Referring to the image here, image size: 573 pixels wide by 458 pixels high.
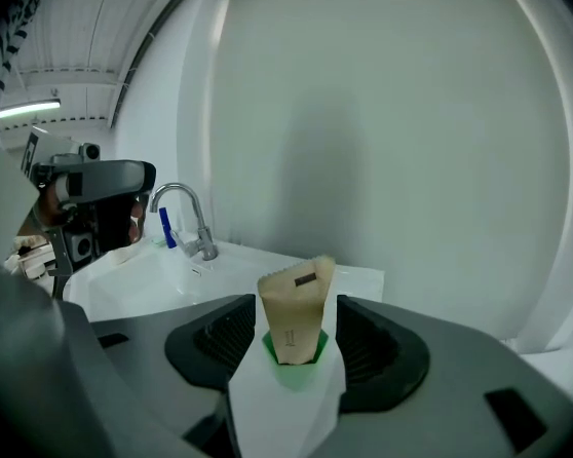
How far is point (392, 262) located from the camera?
45.0 cm

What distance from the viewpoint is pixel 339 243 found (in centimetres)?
52.0

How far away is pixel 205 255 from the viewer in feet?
1.61

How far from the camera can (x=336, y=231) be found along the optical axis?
20.13 inches

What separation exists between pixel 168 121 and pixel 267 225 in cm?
69.3

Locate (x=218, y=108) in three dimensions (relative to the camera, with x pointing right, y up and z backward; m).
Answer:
(-0.330, 0.564, -0.583)

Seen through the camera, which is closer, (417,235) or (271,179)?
(417,235)

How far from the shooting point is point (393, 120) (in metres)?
0.33

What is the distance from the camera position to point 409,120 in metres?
0.30

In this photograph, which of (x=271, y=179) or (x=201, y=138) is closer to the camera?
(x=271, y=179)

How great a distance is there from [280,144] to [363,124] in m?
0.28

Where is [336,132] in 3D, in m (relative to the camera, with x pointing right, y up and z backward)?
(0.152, 0.294, -0.412)

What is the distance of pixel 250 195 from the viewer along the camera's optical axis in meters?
0.62

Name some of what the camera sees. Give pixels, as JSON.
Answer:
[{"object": "cup", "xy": [294, 349]}, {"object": "tube", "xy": [296, 310]}]

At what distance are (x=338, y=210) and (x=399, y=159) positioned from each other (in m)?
0.24

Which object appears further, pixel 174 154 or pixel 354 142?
pixel 174 154

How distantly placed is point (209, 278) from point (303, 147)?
0.51 m

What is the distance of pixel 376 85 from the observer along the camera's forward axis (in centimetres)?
31.0
